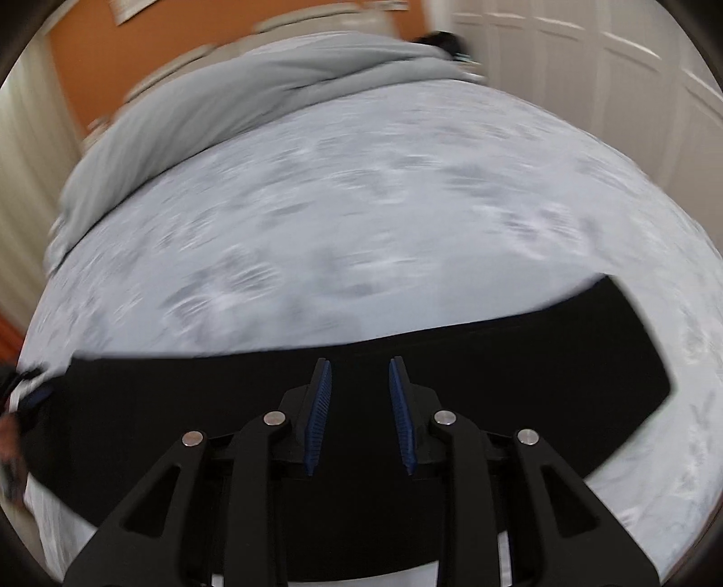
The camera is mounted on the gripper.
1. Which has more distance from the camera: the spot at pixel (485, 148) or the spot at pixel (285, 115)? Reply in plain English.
The spot at pixel (285, 115) is more distant.
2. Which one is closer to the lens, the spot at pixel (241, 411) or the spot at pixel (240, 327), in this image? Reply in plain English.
The spot at pixel (241, 411) is nearer.
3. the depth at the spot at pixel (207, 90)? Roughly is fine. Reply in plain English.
That's 533 millimetres.
